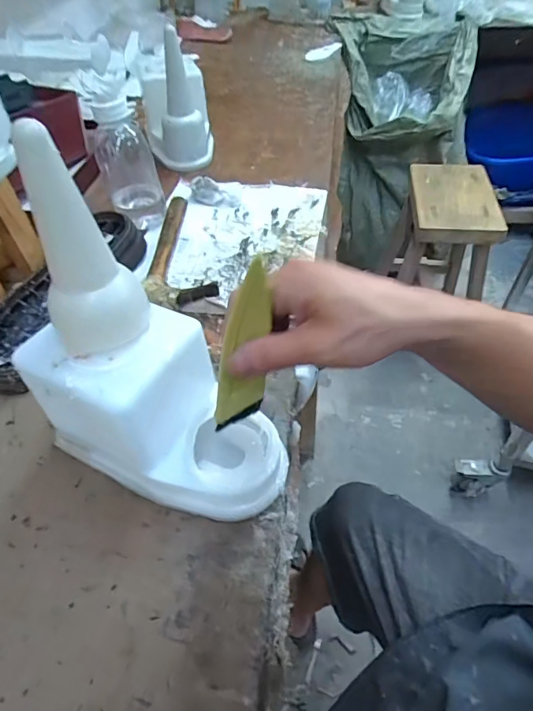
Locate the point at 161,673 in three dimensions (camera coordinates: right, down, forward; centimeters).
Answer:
(-6.8, 20.6, 29.0)

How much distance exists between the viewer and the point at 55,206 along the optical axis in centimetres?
27.5

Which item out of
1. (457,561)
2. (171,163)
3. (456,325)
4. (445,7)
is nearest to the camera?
(456,325)

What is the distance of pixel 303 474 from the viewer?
1.12 meters

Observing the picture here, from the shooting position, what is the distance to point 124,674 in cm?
29.1

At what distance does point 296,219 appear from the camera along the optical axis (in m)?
0.63

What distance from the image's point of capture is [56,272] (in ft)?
0.97

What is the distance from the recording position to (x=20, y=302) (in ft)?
1.65

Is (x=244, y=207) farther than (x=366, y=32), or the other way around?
(x=366, y=32)

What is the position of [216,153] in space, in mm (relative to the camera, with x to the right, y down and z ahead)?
(-87, -352, 781)

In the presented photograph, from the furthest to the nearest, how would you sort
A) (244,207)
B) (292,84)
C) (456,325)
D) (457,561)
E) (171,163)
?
(292,84) → (171,163) → (244,207) → (457,561) → (456,325)

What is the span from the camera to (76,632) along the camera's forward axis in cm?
30.7

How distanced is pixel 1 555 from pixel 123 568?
0.10 meters

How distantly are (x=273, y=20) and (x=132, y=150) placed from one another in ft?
3.84

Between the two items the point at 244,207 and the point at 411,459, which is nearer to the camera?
the point at 244,207

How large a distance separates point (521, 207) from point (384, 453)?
1.14 meters

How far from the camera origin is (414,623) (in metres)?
0.46

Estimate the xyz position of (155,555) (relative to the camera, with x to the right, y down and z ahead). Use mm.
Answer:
(-84, 151, 339)

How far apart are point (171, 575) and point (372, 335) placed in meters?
0.23

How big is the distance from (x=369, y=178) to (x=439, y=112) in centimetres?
25.5

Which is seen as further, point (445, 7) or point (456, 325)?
point (445, 7)

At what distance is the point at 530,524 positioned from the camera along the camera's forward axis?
1038mm

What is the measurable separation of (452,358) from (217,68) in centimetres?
110.1
